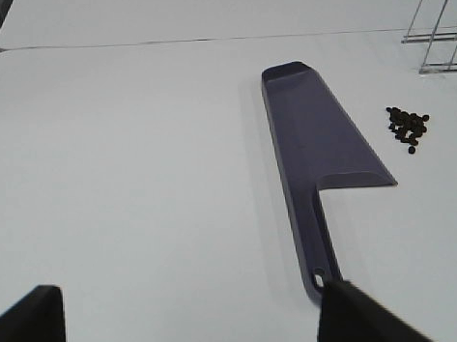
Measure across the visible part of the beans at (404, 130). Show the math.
Real size ≈ 3.5 cm
Edges: (389, 127), (422, 135)
Size in pixels = √((422 − 389)² + (135 − 127)²) = 34 px
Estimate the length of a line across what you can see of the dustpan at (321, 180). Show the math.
Real size ≈ 11.0 cm
Edges: (282, 189), (384, 167)
Size in pixels = √((384 − 282)² + (189 − 167)²) = 104 px
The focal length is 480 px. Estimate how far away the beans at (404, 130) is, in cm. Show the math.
Distance from the camera = focal length × real size / size in pixels = 480 × 3.5 / 34 = 49.4 cm
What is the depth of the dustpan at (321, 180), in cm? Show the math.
Distance from the camera = focal length × real size / size in pixels = 480 × 11.0 / 104 = 50.8 cm
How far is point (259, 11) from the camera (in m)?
0.712
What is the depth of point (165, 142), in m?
0.532
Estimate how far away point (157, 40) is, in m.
0.672
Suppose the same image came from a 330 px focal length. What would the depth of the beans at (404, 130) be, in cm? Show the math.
Distance from the camera = focal length × real size / size in pixels = 330 × 3.5 / 34 = 34.0 cm
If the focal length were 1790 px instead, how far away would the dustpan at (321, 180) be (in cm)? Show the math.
Distance from the camera = focal length × real size / size in pixels = 1790 × 11.0 / 104 = 189.3 cm
